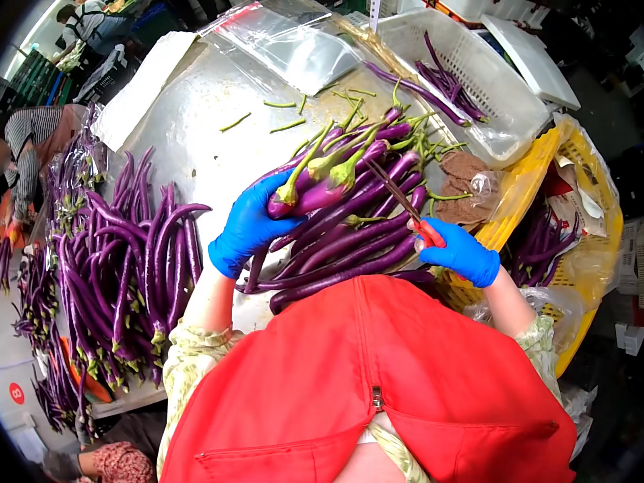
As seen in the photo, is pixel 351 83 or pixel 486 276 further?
pixel 351 83

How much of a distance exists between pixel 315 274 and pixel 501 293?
1.064ft

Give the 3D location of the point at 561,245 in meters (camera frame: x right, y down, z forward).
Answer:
(0.863, 0.016, 0.570)

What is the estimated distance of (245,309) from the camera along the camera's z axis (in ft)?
1.706

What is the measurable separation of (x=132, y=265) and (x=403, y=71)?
0.848 metres

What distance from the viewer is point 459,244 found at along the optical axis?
0.290 m

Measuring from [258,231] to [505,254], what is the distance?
2.101 feet

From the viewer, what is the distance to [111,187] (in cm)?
54.1

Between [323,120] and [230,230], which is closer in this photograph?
[230,230]

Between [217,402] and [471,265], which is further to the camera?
[471,265]

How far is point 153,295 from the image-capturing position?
1.474 ft

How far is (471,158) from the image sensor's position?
1.514 ft

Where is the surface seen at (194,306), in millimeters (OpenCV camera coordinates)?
(-180, 90, 306)

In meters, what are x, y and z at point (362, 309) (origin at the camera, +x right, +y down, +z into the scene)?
(0.045, 0.076, 0.268)

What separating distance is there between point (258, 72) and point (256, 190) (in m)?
0.491

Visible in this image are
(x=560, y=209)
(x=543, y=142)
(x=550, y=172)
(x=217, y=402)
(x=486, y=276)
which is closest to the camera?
(x=217, y=402)

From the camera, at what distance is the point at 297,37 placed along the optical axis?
534mm

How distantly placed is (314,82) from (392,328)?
0.579 meters

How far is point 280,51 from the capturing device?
542mm

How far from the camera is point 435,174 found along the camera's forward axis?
501mm

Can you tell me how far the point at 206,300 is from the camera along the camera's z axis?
0.300m

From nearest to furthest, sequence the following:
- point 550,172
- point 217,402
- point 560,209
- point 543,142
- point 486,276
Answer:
point 217,402
point 486,276
point 543,142
point 550,172
point 560,209

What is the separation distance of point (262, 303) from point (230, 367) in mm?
286
